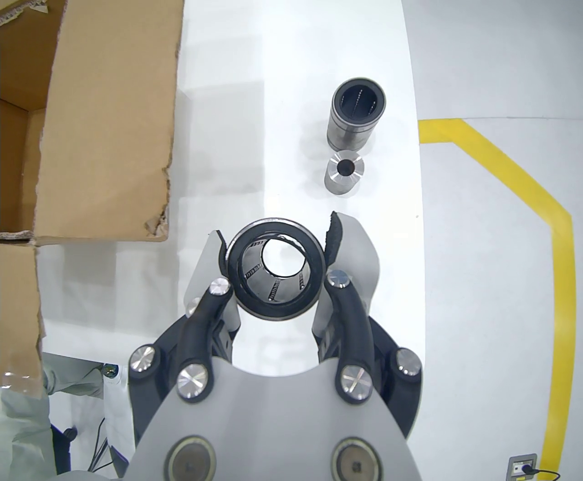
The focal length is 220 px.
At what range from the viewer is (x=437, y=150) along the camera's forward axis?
31.62 inches

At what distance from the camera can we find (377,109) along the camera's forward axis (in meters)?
0.204

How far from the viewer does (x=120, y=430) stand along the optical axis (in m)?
0.548

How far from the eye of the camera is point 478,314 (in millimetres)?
744

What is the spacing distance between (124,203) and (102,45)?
0.116 metres

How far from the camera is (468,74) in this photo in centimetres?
80.3

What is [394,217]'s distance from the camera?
26.2 cm

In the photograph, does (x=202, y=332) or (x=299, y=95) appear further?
(x=299, y=95)

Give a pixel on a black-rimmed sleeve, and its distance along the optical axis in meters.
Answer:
[273,297], 0.105 meters

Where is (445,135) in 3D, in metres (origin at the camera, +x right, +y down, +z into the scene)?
(0.620, -0.369, 0.801)

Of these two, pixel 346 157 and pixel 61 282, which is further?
pixel 61 282

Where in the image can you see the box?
(114, 114)

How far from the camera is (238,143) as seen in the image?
295mm

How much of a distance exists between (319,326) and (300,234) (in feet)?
0.138

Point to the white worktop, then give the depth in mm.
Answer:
(283, 68), 290 mm

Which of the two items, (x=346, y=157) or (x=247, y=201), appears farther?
(x=247, y=201)

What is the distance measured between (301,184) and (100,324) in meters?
0.363

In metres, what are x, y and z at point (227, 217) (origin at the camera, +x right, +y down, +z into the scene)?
(-0.078, -0.019, 0.293)

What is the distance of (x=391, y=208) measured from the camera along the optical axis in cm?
26.2

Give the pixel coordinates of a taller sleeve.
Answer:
(355, 119)

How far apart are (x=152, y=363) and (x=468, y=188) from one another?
1041 millimetres

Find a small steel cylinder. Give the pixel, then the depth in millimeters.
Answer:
[343,176], 224 millimeters
